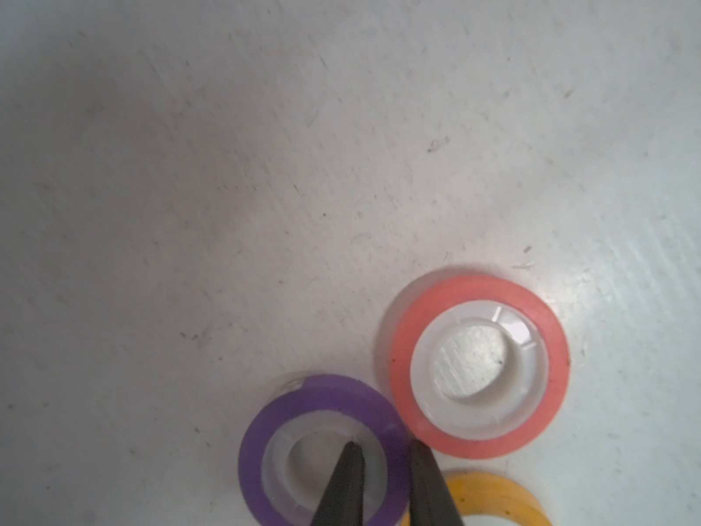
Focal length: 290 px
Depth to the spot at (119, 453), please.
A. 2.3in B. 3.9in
B. 3.9in
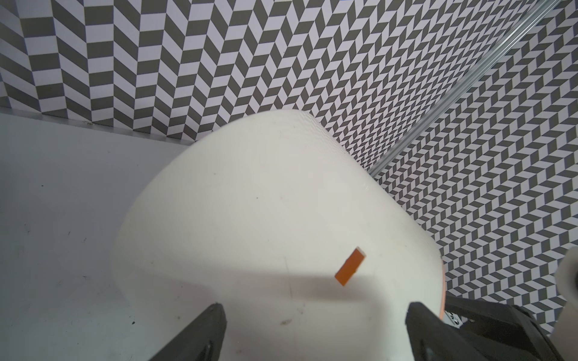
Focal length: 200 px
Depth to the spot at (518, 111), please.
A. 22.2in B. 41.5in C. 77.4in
A. 22.2in
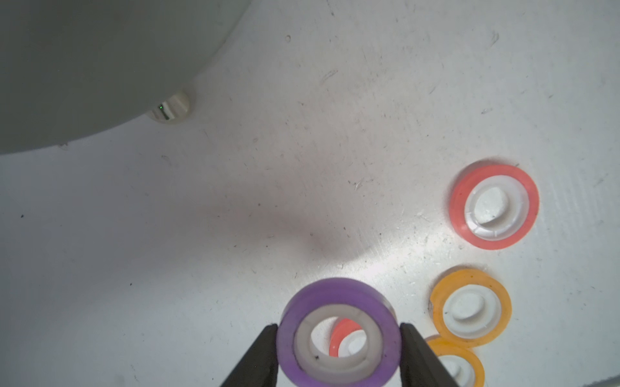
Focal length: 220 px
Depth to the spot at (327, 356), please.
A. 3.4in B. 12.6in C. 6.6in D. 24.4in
A. 3.4in
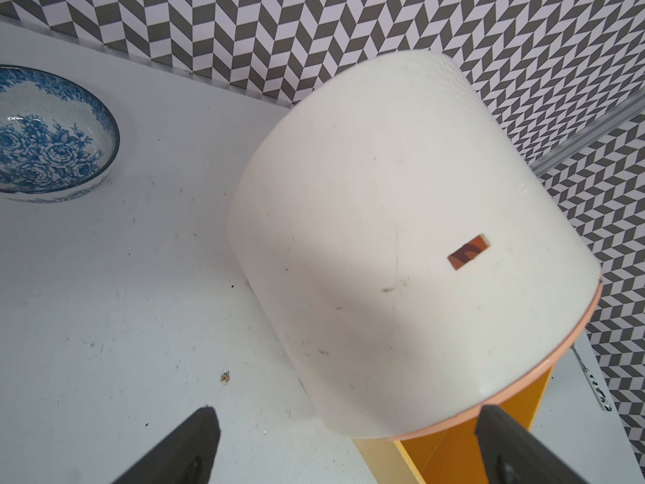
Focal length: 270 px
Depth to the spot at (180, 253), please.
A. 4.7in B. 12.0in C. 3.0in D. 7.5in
B. 12.0in
